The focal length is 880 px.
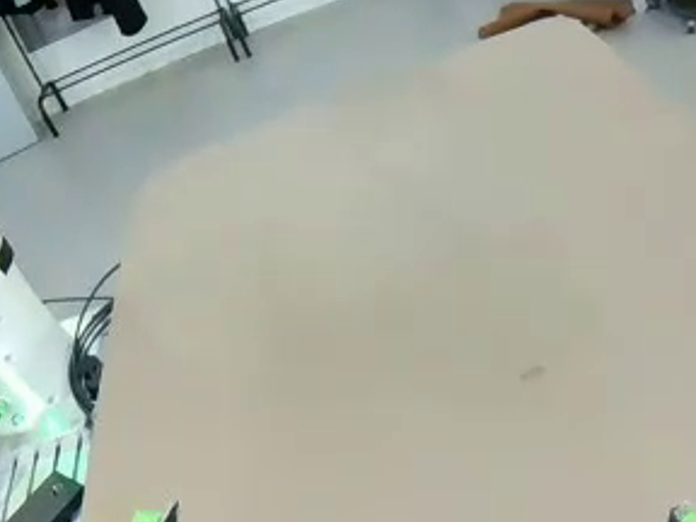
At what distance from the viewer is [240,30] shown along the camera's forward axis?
4193mm

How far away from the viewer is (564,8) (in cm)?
321.8

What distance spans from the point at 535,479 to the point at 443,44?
308.2 centimetres

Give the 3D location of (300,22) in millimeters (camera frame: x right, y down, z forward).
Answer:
(-240, -1193, 4280)

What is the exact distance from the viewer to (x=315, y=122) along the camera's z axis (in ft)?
3.45

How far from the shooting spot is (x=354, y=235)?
32.04 inches

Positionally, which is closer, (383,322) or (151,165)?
(383,322)

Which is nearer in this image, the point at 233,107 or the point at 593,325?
the point at 593,325

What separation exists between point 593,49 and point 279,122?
396 mm

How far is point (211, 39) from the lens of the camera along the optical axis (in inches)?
170.40

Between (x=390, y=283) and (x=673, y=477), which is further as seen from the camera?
(x=390, y=283)

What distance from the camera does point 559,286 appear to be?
65.5 centimetres

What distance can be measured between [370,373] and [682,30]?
8.806 ft

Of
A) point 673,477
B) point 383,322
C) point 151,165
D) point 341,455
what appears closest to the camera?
point 673,477

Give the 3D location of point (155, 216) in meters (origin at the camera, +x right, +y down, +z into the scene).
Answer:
(-0.223, -0.052, 1.000)

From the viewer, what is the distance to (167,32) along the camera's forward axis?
4.25 meters

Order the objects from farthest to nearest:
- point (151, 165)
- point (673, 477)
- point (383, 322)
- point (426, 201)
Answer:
point (151, 165) → point (426, 201) → point (383, 322) → point (673, 477)

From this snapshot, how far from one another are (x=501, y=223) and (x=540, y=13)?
2.76m

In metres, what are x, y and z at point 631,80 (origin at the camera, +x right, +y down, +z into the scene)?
(0.296, -0.190, 0.872)

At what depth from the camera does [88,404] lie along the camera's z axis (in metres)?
0.95

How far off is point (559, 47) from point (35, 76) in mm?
3773

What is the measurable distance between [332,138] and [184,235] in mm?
204

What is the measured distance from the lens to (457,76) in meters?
1.02
